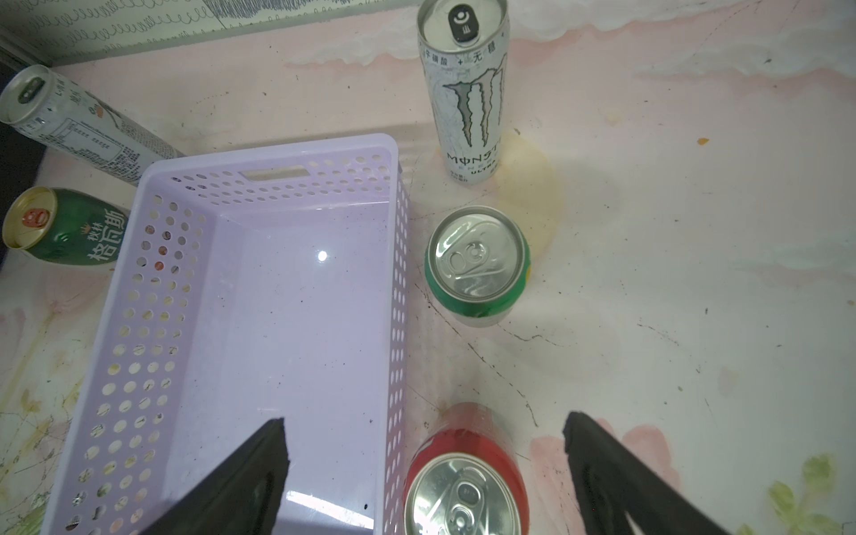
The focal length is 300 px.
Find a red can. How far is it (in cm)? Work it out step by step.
Pixel: (465, 491)
Opposite edges: (409, 468), (518, 468)
Apparent span = 518 - 409 = 109 px
Actual span ~ 5.5 cm
Distance = focal length * actual span / apparent span = 300 * 5.5 / 109 = 15.1 cm
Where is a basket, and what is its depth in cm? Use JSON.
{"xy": [254, 316], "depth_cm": 31.6}
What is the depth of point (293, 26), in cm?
42.8
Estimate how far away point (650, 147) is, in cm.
28.3
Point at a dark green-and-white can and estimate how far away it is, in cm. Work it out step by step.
Pixel: (477, 253)
Opposite edges: (438, 226), (516, 299)
Apparent span = sqrt((516 - 438)**2 + (299 - 226)**2) = 107 px
Actual span ~ 6.0 cm
Distance = focal length * actual span / apparent span = 300 * 6.0 / 107 = 16.8 cm
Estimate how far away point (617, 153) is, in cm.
28.8
